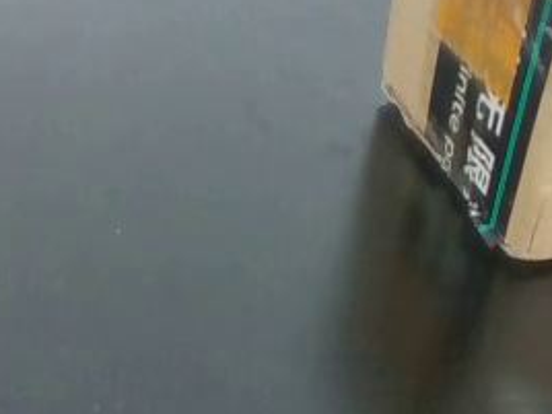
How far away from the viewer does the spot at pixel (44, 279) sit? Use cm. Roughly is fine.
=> It's about 37 centimeters away.
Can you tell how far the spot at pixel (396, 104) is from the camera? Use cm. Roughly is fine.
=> It's 45 centimeters away.
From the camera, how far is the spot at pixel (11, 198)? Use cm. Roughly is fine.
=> Approximately 40 centimeters.
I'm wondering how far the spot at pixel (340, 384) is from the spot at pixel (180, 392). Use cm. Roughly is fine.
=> My estimate is 4 centimeters.
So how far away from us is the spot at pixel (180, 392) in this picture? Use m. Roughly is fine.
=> The camera is 0.33 meters from the spot at pixel (180, 392).
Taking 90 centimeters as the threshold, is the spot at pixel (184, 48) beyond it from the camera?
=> No.
